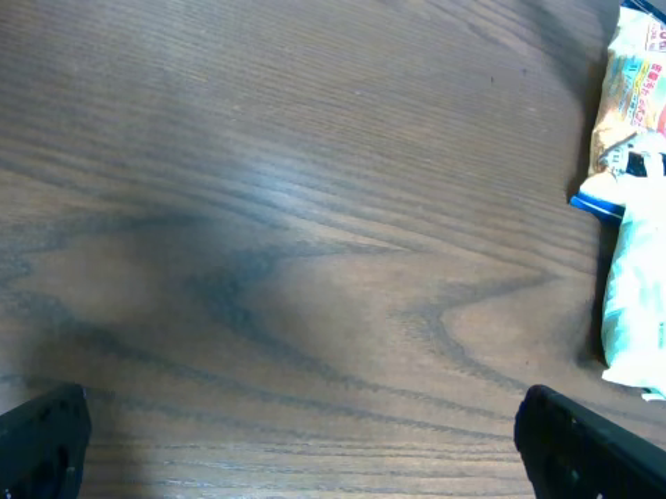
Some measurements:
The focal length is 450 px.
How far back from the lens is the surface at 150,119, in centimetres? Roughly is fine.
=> 21
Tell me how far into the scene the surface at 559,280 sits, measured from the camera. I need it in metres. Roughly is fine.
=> 0.29
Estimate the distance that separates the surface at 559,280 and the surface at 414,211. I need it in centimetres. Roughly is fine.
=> 11
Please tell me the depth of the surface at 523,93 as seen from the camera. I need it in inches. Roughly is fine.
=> 13
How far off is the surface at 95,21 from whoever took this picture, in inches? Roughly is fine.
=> 9
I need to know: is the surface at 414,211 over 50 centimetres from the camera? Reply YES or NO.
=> NO
